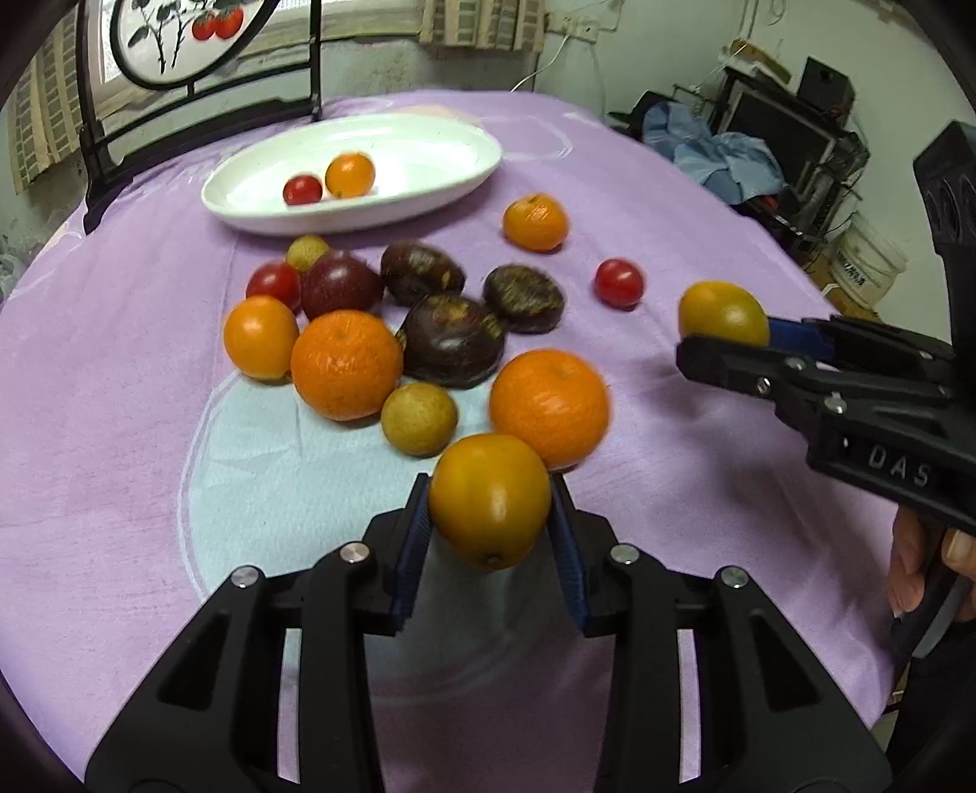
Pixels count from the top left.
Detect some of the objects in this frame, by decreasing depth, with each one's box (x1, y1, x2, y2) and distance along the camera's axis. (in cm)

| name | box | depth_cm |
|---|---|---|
| blue cloth | [643, 102, 786, 204] | 73.1 |
| white oval plate | [201, 113, 503, 235] | 29.5 |
| red cherry tomato | [283, 174, 323, 206] | 20.7 |
| red cherry tomato | [594, 259, 645, 309] | 19.5 |
| dark brown dried mushroom | [483, 264, 565, 334] | 17.3 |
| dark brown dried mushroom | [381, 240, 465, 307] | 16.0 |
| red cherry tomato | [246, 263, 301, 313] | 15.9 |
| dark purple fruit | [301, 251, 384, 321] | 15.0 |
| dark brown dried mushroom | [397, 294, 505, 389] | 14.9 |

